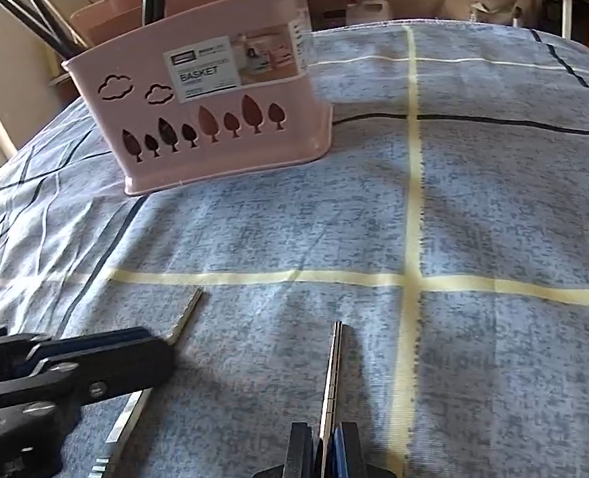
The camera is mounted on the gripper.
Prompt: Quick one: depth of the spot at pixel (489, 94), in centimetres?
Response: 28

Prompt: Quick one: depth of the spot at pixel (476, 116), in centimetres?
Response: 25

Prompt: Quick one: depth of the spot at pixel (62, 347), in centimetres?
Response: 12

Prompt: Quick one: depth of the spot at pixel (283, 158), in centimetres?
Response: 25

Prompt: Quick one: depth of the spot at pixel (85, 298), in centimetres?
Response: 20

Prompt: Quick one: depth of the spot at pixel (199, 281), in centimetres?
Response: 19

